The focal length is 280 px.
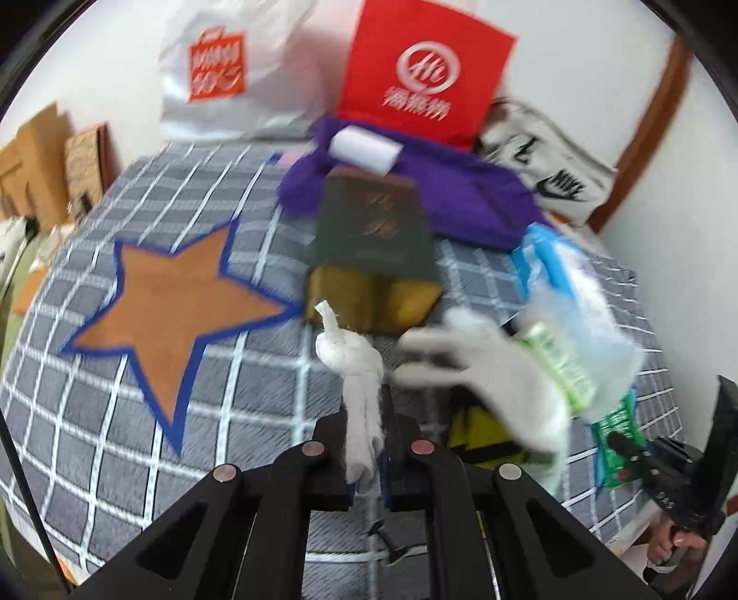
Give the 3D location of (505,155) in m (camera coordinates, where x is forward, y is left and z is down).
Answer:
(0.390, -0.247, -0.289)

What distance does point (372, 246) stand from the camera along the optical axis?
15.8cm

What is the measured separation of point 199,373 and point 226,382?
0.064 feet

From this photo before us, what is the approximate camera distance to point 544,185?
399mm

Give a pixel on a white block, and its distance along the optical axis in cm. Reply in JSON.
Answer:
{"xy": [365, 150], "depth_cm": 30.3}

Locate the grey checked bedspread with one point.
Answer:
(115, 415)

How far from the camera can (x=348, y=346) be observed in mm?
135

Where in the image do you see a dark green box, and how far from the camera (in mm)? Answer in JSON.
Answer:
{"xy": [374, 231], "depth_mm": 166}

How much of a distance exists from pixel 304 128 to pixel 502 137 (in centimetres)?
33.3

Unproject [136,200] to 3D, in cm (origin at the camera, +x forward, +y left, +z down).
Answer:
(21.8, 25.5, -13.5)

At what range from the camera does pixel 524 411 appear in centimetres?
13.6

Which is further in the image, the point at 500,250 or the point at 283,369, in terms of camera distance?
the point at 500,250

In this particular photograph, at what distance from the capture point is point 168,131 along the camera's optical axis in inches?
11.01

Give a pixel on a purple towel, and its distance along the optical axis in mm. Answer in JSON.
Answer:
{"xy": [461, 194], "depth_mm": 353}

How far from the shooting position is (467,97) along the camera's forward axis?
30.9 centimetres

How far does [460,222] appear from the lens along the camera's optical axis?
26.0 centimetres

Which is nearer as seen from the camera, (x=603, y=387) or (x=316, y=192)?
(x=603, y=387)

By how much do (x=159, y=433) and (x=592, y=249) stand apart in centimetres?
70.5

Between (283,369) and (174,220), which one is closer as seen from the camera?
(283,369)

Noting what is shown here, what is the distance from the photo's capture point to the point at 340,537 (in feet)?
0.397

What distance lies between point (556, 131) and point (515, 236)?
0.306 metres
